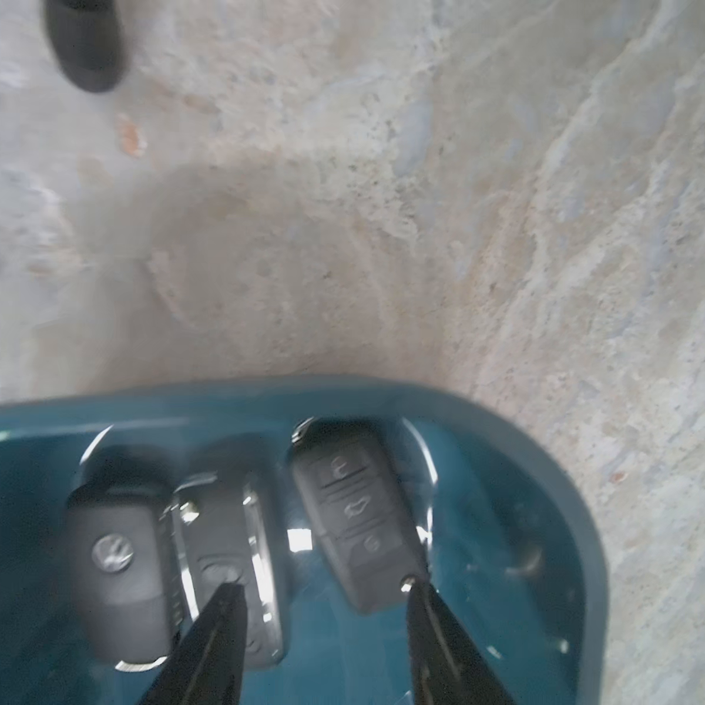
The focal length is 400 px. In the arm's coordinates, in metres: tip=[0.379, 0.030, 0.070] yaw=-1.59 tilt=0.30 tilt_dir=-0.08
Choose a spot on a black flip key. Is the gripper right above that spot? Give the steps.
Black flip key: pixel (345, 478)
Spot straight below the gripper: (323, 516)
Offset right in the picture ≈ 0.008 m
Offset up in the picture ≈ 0.013 m
Picture right, in the arm's axes = (cos(yaw), sin(yaw)) = (cos(-1.59), sin(-1.59)) = (-0.019, -1.000)
Picture up, in the arm's axes = (-sin(yaw), cos(yaw)) = (1.000, -0.019)
Move = offset right × picture right + offset up × picture up = 0.008 × (-0.019, -1.000) + 0.013 × (1.000, -0.019) = (0.013, -0.008) m
New position = tip + move = (0.379, 0.030) + (0.013, -0.008) = (0.392, 0.022) m
Length of the move = √(0.013² + (-0.008)²) = 0.015 m
Lined up (within 0.02 m)? 0.015 < 0.02, so yes
